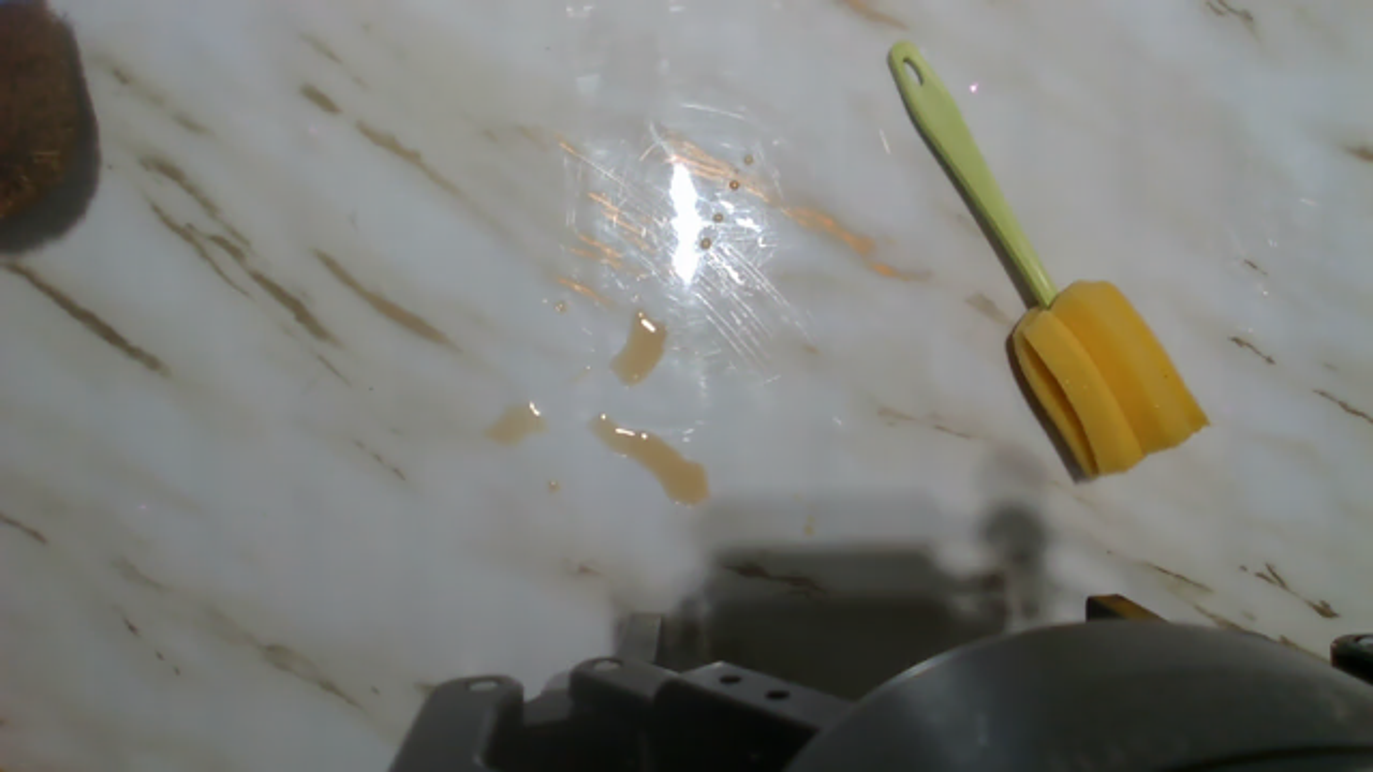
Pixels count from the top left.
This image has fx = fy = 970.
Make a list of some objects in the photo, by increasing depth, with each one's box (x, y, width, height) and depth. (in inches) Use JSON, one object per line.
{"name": "yellow sponge brush", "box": [888, 43, 320, 433], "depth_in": 15.2}
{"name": "brown round object", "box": [0, 0, 82, 219], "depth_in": 15.8}
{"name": "brown liquid spill", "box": [611, 311, 56, 75], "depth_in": 16.8}
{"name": "brown liquid spill", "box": [590, 414, 120, 90], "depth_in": 16.8}
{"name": "brown liquid spill", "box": [485, 403, 60, 43], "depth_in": 16.8}

